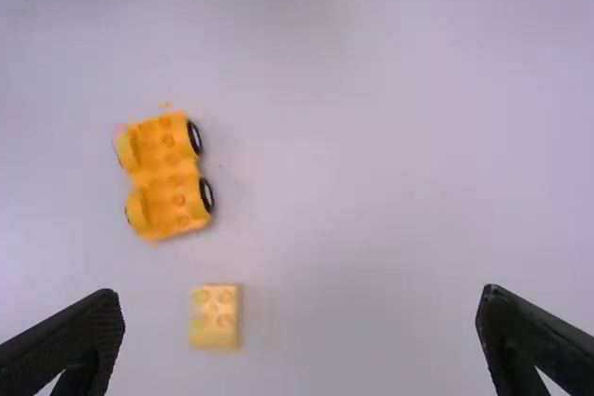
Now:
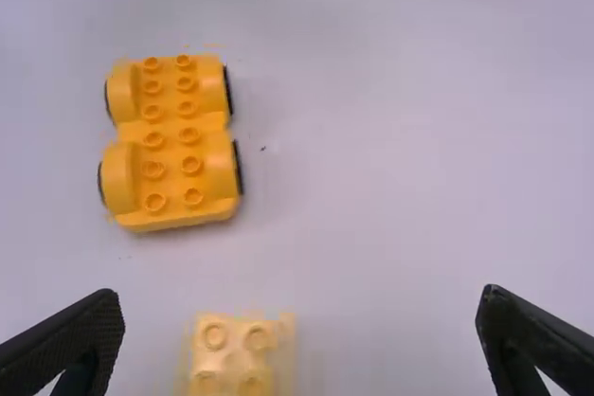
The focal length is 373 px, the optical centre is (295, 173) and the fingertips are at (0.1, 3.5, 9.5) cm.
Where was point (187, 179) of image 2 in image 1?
[176, 209]
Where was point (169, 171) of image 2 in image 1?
[165, 205]
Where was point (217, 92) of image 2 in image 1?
[187, 144]
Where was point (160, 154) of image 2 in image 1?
[159, 194]
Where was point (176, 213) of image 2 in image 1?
[174, 230]
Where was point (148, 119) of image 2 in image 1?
[148, 169]
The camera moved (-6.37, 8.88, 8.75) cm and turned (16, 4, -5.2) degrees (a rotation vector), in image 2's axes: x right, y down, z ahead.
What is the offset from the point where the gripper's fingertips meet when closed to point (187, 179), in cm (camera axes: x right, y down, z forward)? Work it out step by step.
Same point in image 1: (176, 209)
Lens distortion: small
Corrected for the turn = (176, 209) rotated by (-16, -4, 5.2) degrees = (129, 309)
Disparity in y = 309 - 179 = 130 px
Pixels from centre = 309 - 173 = 136 px
Depth = (focal length * move down - pixels from centre * move ahead) / disparity = (373 * 8.88 - 136 * 8.75) / 130 = (3312.24 - 1190) / 130 = 2122.24 / 130 = 16.3 cm
Right of the camera = (x - centre x) * depth / focal length = (187 - 295) * 16.3 / 373 = -4.7 cm
Down from the camera = (y - centre y) * depth / focal length = (179 - 173) * 16.3 / 373 = 0.3 cm
From the fingertips = (right, down, depth) - fingertips = (-4.7, 0.3, 16.3) - (0.1, 3.5, 9.5) = (-4.8, -3.2, 6.8) cm
Is that point where the fingertips would close? no
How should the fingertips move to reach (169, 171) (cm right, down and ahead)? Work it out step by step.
Same point in image 1: (165, 205)
Lens distortion: small
Corrected for the turn = (165, 205) rotated by (-16, -4, 5.2) degrees = (118, 303)
Disparity in y = 303 - 171 = 132 px
Pixels from centre = 303 - 173 = 130 px
Depth = (focal length * move down - pixels from centre * move ahead) / disparity = (373 * 8.88 - 130 * 8.75) / 132 = (3312.24 - 1137.5) / 132 = 2174.74 / 132 = 16.5 cm
Right of the camera = (x - centre x) * depth / focal length = (169 - 295) * 16.5 / 373 = -5.6 cm
Down from the camera = (y - centre y) * depth / focal length = (171 - 173) * 16.5 / 373 = -0.1 cm
From the fingertips = (right, down, depth) - fingertips = (-5.6, -0.1, 16.5) - (0.1, 3.5, 9.5) = (-5.7, -3.6, 7.0) cm
Is that point where the fingertips would close? no
